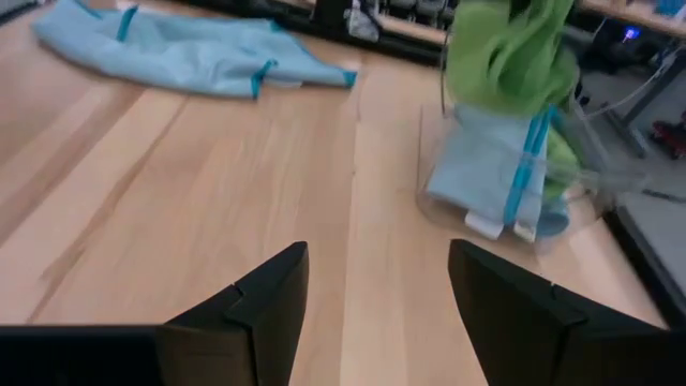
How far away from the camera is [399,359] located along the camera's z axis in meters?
0.238

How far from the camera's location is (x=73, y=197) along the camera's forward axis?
0.870ft

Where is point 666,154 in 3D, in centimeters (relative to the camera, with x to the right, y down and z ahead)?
(235.4, -29.4, 251.5)

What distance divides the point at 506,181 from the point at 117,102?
1.307ft

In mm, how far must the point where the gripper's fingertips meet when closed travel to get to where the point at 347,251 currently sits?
184

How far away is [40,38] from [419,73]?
0.494 metres

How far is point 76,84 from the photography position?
14.00 inches

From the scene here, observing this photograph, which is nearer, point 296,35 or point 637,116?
point 296,35

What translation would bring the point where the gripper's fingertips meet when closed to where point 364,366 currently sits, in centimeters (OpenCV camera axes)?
(0.3, 9.5, 12.0)

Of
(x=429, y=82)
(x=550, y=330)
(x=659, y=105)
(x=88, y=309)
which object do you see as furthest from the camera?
(x=659, y=105)

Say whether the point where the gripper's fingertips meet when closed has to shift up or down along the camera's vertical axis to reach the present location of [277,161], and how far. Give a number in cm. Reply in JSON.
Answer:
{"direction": "up", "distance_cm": 5.2}

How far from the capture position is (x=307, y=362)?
0.223m

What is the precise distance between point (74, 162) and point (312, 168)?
0.204 metres

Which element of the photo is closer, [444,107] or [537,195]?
[537,195]

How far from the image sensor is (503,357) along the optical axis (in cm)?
7.6

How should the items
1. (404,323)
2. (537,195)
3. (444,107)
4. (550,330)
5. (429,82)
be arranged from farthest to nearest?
1. (429,82)
2. (444,107)
3. (537,195)
4. (404,323)
5. (550,330)

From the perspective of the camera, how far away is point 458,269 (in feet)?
0.321

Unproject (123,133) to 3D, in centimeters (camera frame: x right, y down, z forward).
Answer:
(-20.8, -5.8, 32.4)

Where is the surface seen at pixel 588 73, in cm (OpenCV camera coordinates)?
(198.7, -99.0, 279.3)

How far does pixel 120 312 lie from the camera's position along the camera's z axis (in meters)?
0.217

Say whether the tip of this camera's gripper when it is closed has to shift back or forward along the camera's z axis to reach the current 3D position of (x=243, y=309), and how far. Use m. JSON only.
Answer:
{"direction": "back", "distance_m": 0.046}

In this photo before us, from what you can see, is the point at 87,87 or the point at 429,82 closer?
the point at 87,87

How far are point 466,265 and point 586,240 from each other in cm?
36.0

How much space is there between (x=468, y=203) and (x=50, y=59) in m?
0.468

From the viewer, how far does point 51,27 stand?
0.386 meters

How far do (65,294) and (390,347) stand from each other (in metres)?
0.215

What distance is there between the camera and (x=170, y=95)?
0.378 m
